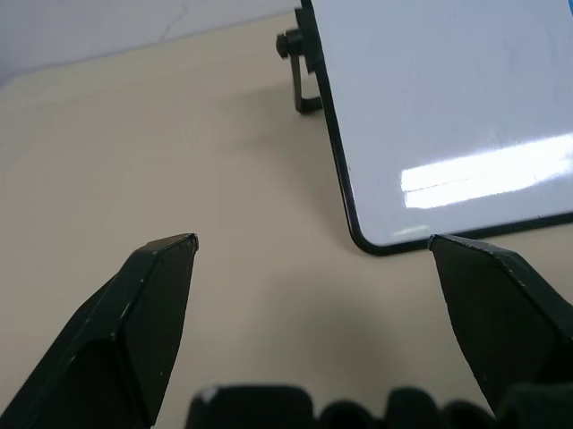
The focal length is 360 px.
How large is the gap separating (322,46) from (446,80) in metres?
0.06

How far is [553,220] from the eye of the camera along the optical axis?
152 mm

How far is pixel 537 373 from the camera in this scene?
0.206 feet

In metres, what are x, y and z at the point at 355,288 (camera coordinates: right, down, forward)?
(0.030, 0.031, 0.153)

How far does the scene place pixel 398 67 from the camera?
171 mm

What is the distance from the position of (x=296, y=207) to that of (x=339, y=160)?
0.04 metres

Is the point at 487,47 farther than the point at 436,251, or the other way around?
the point at 487,47

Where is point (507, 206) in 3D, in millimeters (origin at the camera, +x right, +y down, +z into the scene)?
(97, -5, 154)

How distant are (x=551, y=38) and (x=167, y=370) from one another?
211 mm

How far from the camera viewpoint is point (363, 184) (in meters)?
0.16

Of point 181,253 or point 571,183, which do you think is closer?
point 181,253

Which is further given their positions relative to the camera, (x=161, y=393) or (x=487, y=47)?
(x=487, y=47)

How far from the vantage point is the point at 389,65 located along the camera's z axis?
6.77 inches

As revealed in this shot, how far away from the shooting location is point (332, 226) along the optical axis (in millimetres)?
184

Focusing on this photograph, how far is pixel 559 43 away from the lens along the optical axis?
0.16m

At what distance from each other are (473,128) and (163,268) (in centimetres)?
15.1

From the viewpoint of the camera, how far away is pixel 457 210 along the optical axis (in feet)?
0.51

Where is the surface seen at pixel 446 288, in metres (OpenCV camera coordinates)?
(0.043, 0.019, 0.096)

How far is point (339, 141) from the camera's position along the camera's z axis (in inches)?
6.64

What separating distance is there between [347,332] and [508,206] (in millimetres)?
92

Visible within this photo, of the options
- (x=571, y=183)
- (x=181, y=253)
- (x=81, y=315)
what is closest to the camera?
(x=81, y=315)

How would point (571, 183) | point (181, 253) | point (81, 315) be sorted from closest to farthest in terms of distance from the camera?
point (81, 315) < point (181, 253) < point (571, 183)
